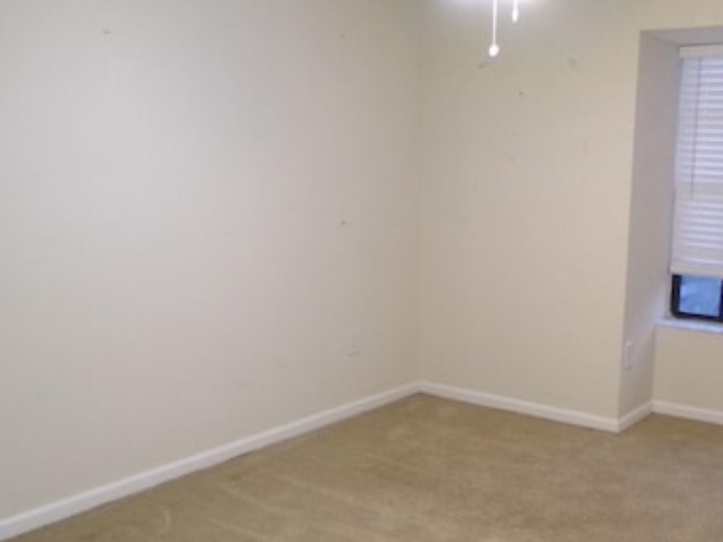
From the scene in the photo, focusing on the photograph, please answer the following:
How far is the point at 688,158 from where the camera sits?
4019 millimetres

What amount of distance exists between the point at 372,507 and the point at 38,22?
2.12m

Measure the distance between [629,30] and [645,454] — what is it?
6.50 feet

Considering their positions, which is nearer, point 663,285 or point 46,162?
point 46,162

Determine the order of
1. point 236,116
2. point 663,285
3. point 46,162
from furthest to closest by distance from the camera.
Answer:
point 663,285, point 236,116, point 46,162

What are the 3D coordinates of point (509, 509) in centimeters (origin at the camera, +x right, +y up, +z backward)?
(58, -93, -306)

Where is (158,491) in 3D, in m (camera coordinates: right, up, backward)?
(-0.81, -0.89, -3.33)

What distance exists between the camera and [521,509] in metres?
3.06

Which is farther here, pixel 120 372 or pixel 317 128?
pixel 317 128

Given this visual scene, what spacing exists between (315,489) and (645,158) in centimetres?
219

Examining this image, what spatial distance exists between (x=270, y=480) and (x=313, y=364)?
2.43 feet

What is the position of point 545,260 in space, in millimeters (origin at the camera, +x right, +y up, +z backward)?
(952, 56, -4054)

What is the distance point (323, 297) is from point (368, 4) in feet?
4.85

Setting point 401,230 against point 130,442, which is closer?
point 130,442

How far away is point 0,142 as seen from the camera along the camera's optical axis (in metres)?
2.81

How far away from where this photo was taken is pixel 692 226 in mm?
4070

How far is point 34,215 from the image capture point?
2.92m

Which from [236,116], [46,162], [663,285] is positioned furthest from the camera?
[663,285]

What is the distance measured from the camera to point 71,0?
2.93 metres

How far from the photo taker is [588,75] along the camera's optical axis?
3765mm

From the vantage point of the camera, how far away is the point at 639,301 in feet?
13.0

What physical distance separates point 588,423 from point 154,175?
2.40 meters

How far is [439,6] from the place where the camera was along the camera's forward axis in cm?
424
